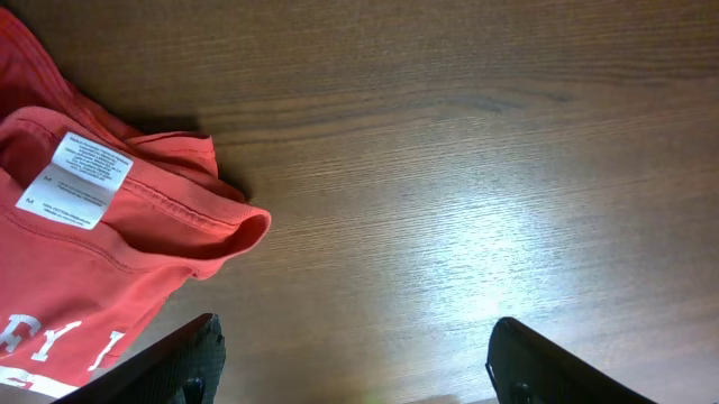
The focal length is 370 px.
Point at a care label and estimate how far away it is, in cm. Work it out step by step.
Pixel: (69, 195)
Edge pixels: (53, 220), (97, 144)
Size in the image = √((97 − 53)² + (220 − 144)²) = 88 px
True size ≈ 5.5 cm
Distance = focal length × true size / size in the image = 370 × 5.5 / 88 = 23.1 cm
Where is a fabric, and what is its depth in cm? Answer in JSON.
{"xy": [91, 279], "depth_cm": 23.9}
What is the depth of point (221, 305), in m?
0.30
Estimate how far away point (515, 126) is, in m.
0.27
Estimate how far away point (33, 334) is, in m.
0.25
